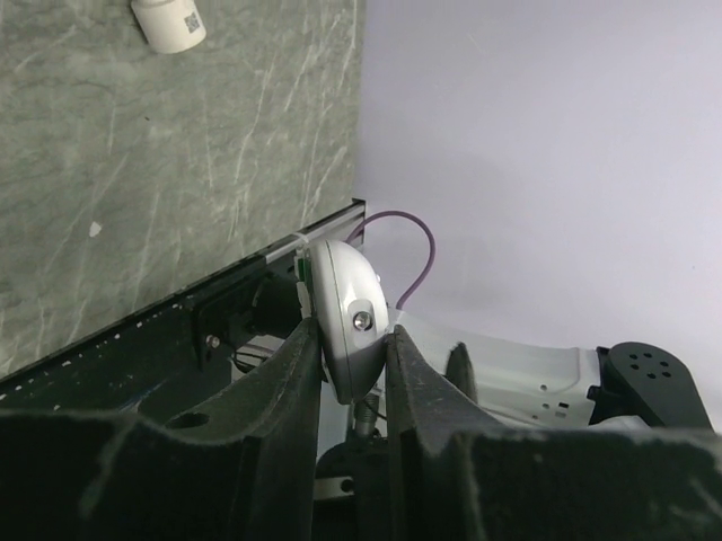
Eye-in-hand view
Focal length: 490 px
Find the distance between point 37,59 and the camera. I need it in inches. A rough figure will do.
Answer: Looks like 11 inches.
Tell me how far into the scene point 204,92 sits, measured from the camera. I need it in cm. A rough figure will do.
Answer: Looks like 39 centimeters.
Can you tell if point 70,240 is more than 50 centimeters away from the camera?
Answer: Nope
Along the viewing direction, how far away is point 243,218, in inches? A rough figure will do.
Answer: It's 19 inches away.
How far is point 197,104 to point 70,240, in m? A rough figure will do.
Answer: About 0.15 meters, straight-line.
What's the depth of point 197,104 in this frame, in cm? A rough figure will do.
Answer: Looks like 39 centimeters.
